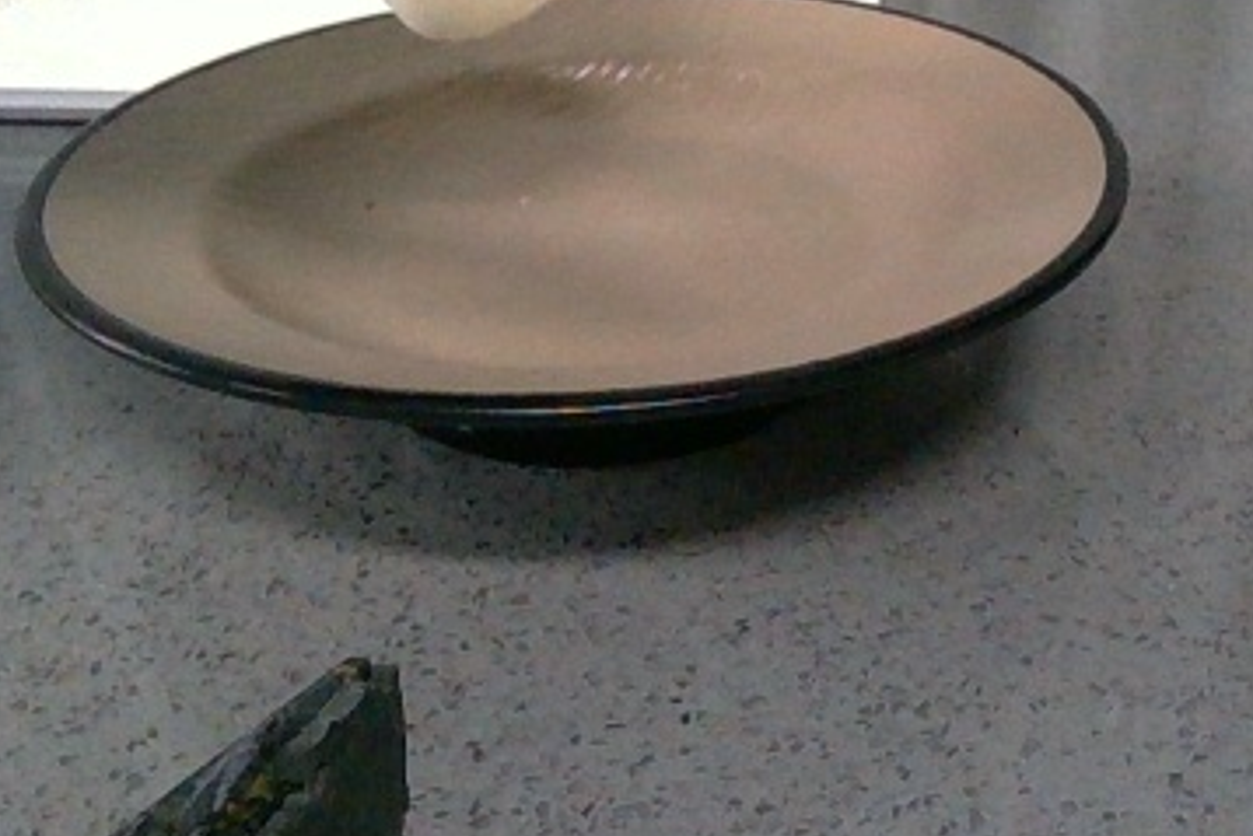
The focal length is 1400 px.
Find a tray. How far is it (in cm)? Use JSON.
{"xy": [68, 15], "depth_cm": 54.3}
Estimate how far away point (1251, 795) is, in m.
0.205
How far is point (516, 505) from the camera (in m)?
0.267
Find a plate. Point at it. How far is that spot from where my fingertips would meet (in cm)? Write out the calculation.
Where the fingertips would meet: pixel (936, 704), depth ~ 10.0 cm
Plate: pixel (628, 225), depth ~ 33.6 cm
Ahead = object depth - fingertip depth = 33.6 - 10.0 = 23.6 cm
Right of the fingertips ~ -5.6 cm
Down from the fingertips ~ -6.2 cm
Distance = sqrt(ahead**2 + right**2 + down**2) = sqrt(23.6**2 + (-5.6)**2 + (-6.2)**2) = 25.0 cm
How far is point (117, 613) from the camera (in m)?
0.239
